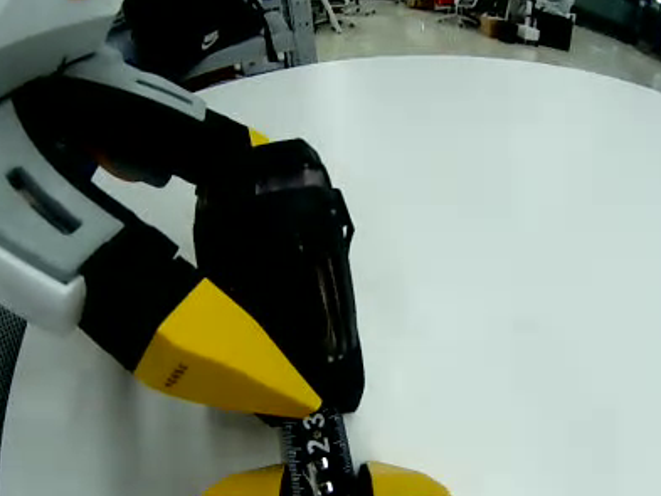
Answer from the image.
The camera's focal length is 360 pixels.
- How far from the camera would you say point (375, 369) is? Measure in millimeters.
- 145 millimetres
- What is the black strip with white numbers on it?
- It is the blade of a tape measure.
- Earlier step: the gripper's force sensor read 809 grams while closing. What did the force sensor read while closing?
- The force sensor read 809 grams.
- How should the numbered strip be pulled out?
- Hold the body steady and pull the strip out slowly and straight, keeping a grip so it doesn't snap back.
- Does the camera see point (165, 84) at a greater distance than the spot at (283, 259)?
- yes
- In this picture, how far from the camera is point (253, 101)? Measure in millimeters.
- 373 millimetres
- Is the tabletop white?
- Yes, it's white.
